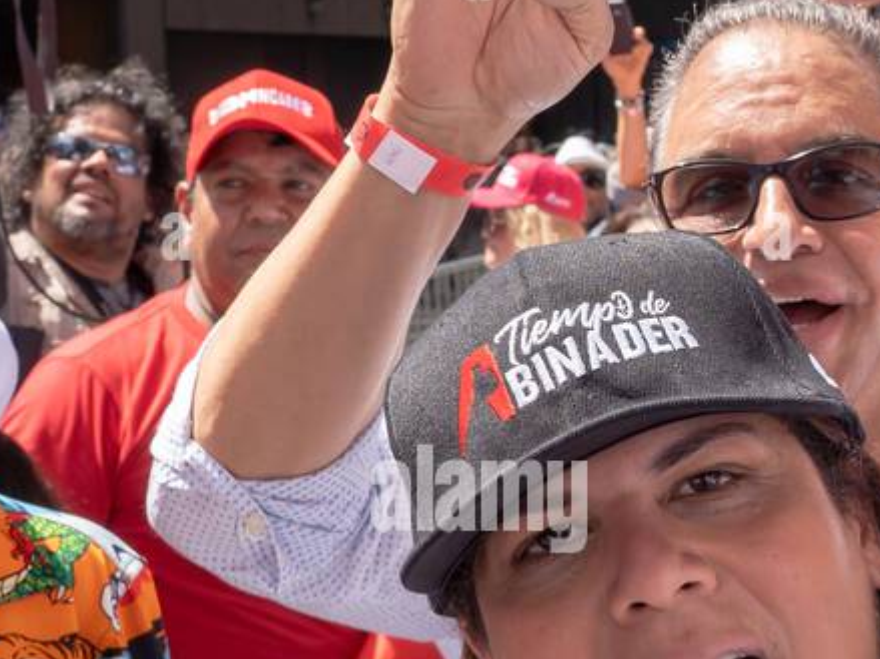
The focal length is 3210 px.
Which object, the black cap with white text located at <582, 373> or the eyeglasses located at <802, 179>, has more distance to the camera?
=> The eyeglasses.
If you measured straight from the eyeglasses located at <802, 179> to the black cap with white text located at <582, 373> with a ruler, what would you get (m)? No need to be exact.
=> Around 0.5 m.
